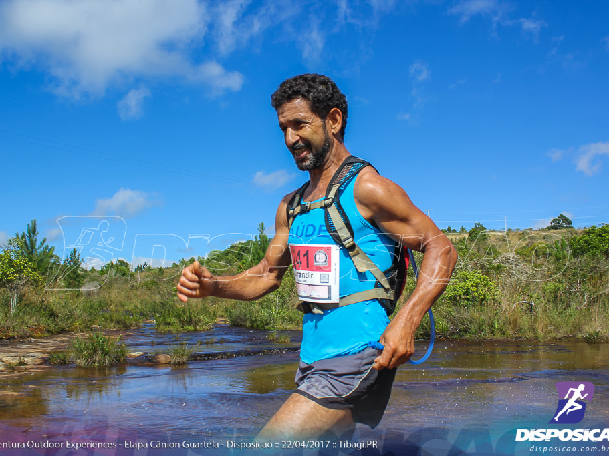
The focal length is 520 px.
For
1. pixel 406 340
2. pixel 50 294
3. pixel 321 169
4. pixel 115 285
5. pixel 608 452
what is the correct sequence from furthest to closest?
1. pixel 115 285
2. pixel 50 294
3. pixel 608 452
4. pixel 321 169
5. pixel 406 340

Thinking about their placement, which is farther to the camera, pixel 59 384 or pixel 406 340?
pixel 59 384

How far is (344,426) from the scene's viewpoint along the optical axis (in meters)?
2.18

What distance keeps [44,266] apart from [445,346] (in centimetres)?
1139

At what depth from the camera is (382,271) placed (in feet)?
7.59

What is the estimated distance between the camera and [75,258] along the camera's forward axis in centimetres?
1733

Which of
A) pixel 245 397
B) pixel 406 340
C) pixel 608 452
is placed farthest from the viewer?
pixel 245 397

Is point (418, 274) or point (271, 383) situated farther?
point (271, 383)

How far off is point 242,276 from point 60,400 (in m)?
3.73

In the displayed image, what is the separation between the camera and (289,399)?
2.22 m

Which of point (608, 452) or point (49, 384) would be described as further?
point (49, 384)

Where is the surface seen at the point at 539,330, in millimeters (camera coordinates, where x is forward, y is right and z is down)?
(10208, 4592, 1995)

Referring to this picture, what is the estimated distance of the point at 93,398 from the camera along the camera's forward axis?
5584 millimetres

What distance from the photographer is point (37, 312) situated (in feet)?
38.2

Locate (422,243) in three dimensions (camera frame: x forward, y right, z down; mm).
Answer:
(2237, 504, 66)

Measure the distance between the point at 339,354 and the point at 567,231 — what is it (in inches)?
1896

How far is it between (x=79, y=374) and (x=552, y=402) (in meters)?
5.84

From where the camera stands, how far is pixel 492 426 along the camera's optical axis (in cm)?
437

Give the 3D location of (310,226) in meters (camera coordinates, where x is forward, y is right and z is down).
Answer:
(2.44, 0.03, -0.01)

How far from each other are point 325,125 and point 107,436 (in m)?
3.16

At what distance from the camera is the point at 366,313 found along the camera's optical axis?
2271 mm

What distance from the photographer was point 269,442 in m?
2.04

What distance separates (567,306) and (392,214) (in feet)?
36.4
